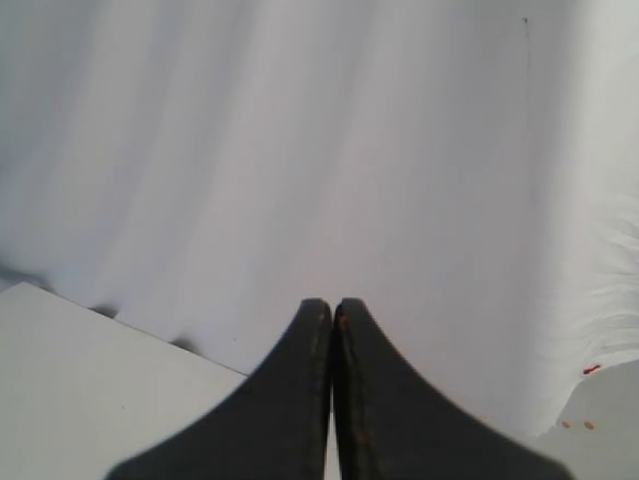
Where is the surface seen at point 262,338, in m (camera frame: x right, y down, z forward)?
(-0.076, 0.131, 0.729)

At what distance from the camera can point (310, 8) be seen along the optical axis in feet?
1.57

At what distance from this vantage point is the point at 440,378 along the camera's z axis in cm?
57.5

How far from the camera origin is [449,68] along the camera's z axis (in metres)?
0.43

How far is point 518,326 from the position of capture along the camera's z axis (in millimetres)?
448

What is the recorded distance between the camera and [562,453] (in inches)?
20.78

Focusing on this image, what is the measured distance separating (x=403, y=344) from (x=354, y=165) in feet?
0.66

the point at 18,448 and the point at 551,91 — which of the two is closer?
the point at 551,91

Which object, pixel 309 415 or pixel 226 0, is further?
pixel 226 0

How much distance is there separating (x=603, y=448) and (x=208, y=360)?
534 millimetres

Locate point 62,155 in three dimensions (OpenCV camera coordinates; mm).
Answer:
(-388, -127, 821)

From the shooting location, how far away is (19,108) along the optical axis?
828mm

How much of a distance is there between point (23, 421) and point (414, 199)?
612mm

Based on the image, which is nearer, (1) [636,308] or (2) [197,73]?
(1) [636,308]

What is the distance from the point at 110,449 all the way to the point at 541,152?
60.9 centimetres

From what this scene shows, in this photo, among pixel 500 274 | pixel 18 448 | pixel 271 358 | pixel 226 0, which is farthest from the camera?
pixel 18 448

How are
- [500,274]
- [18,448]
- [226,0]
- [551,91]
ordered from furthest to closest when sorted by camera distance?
[18,448] > [226,0] > [500,274] > [551,91]

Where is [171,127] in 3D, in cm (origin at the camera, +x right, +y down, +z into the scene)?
(-17.9, -13.6, 65.2)

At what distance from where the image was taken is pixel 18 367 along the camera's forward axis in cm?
85.5

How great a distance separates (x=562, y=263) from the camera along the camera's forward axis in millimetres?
395

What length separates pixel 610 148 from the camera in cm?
36.8

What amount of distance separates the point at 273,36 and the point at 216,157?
17.1cm

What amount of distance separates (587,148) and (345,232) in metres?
0.26
